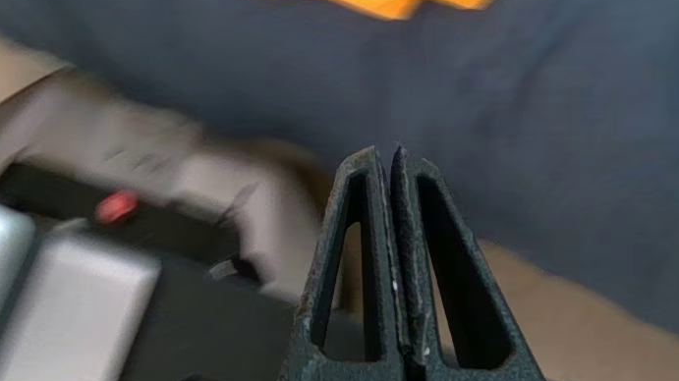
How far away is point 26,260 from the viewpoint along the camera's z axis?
31.4 centimetres

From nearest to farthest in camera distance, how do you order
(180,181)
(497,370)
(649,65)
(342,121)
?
1. (497,370)
2. (649,65)
3. (342,121)
4. (180,181)

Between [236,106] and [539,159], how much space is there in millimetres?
222

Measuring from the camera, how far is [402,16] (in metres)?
0.318

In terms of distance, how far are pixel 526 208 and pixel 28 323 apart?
281 mm

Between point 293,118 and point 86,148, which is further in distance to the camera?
point 86,148

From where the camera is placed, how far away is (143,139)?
671 mm

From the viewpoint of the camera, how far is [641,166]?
1.029ft

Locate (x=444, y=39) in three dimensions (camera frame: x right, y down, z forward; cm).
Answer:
(5.3, -7.5, 31.7)

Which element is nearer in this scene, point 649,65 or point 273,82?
point 649,65

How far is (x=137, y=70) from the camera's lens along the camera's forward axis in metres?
0.484

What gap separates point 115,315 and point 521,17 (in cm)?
24.1

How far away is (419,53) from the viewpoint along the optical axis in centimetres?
33.0

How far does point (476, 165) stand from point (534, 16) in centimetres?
10.3

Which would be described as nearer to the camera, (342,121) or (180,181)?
(342,121)

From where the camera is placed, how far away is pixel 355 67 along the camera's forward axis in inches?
14.05

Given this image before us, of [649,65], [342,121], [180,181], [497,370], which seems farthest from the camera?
[180,181]

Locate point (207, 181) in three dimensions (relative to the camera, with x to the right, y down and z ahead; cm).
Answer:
(-13.5, -0.9, 64.7)

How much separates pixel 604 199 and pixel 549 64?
0.292 feet

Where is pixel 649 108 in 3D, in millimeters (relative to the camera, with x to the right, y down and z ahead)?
(143, -38, 292)

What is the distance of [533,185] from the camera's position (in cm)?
36.0

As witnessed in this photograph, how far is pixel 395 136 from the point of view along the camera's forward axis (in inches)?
15.16

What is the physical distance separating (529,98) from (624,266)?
5.32 inches
